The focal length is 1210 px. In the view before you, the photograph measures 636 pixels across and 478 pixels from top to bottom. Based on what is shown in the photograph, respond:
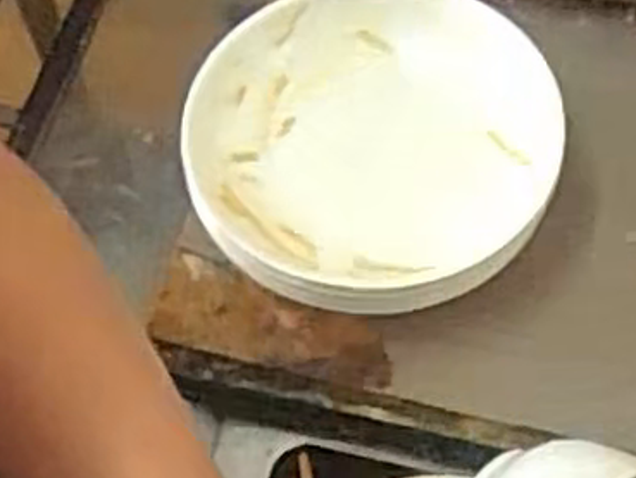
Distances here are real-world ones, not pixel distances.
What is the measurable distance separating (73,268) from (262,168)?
26.6 centimetres

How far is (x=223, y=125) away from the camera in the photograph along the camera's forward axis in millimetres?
596

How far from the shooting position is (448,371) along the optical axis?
57.3 cm

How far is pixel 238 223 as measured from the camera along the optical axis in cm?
55.7

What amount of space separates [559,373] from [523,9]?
0.670 ft

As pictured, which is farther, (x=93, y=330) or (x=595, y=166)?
(x=595, y=166)

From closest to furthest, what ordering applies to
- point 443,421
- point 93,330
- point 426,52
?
point 93,330, point 443,421, point 426,52

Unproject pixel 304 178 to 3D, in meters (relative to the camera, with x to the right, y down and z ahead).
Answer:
(-0.007, -0.029, 0.586)

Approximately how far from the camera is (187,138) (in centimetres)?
58.2

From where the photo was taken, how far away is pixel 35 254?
1.063 feet

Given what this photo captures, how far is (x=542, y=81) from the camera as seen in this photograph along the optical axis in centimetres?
58.3

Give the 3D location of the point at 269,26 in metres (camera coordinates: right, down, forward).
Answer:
(-0.024, -0.106, 0.604)

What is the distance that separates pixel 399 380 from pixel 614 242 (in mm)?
126

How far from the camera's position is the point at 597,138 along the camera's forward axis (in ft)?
2.044

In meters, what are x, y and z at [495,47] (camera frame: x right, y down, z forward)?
(0.088, -0.095, 0.601)

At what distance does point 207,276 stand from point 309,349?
0.062 meters

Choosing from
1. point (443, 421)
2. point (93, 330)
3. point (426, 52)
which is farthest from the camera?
point (426, 52)

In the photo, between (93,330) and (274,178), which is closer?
(93,330)

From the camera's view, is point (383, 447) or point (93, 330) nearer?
point (93, 330)

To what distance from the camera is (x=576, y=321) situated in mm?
575

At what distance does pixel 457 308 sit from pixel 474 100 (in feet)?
0.333

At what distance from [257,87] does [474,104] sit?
0.369 ft

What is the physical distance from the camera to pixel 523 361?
571 mm
